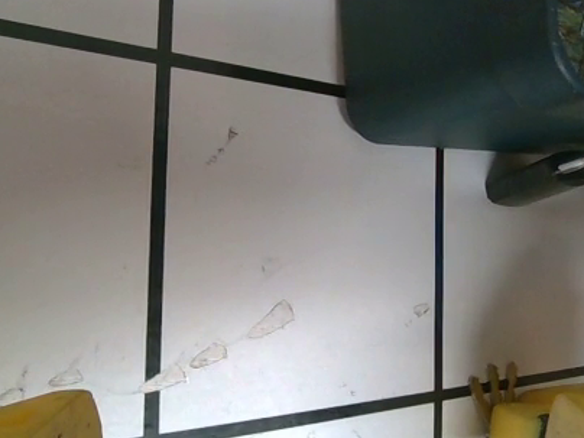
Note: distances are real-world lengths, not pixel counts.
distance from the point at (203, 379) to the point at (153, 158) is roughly 6.0 cm
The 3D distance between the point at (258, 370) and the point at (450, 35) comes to 10.2 cm.
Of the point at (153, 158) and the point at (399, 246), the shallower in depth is the point at (153, 158).
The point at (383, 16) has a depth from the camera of 15.9 cm.
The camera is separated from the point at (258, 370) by 16.2 cm.
